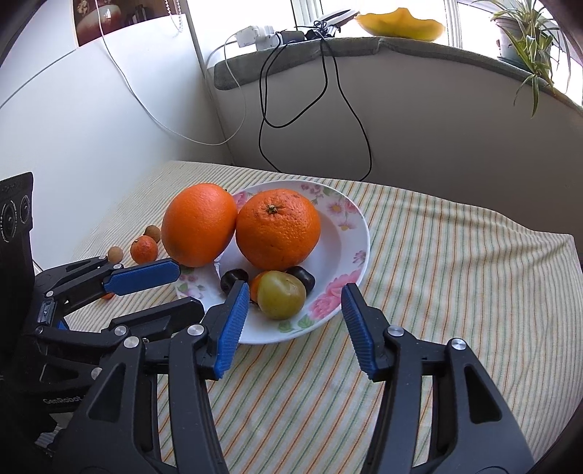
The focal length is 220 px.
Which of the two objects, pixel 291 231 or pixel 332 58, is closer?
pixel 291 231

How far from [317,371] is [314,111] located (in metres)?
0.454

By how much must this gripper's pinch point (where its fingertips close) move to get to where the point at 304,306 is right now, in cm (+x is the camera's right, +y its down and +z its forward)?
(0.7, 1.8, 2.8)

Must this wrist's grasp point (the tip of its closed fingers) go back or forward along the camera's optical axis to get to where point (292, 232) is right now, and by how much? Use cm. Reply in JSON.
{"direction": "forward", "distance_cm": 3.6}

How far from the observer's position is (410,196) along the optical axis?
241mm

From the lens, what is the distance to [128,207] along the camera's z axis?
1.204ft

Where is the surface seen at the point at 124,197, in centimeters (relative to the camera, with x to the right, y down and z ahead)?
(-38.6, -7.6, 40.4)

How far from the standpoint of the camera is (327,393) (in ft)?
0.403

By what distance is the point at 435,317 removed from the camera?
0.142 meters

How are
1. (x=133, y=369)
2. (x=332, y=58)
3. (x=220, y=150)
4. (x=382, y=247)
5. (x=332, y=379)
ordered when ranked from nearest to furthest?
1. (x=133, y=369)
2. (x=332, y=379)
3. (x=382, y=247)
4. (x=332, y=58)
5. (x=220, y=150)

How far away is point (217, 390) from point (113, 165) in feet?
1.596

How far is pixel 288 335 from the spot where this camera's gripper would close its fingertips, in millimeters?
30

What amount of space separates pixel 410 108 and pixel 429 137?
0.217 feet

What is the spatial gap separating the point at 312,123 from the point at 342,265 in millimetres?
378

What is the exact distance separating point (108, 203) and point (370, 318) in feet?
1.764

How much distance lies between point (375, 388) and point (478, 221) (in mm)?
205

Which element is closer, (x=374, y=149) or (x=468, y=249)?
(x=468, y=249)

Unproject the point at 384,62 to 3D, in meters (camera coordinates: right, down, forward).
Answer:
(0.157, -0.292, 0.283)

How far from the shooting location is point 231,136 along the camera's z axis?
58.6 centimetres

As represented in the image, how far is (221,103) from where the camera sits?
0.516 meters

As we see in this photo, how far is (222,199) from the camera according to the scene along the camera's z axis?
0.178 metres

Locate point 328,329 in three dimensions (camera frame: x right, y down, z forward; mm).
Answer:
(27, 76, 159)

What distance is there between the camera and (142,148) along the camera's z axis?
413 millimetres

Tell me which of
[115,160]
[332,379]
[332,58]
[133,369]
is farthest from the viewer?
[115,160]

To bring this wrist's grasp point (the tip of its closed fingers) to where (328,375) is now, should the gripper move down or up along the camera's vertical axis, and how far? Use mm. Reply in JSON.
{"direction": "down", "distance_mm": 65}

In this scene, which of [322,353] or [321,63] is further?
[321,63]

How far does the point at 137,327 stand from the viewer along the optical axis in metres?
0.085
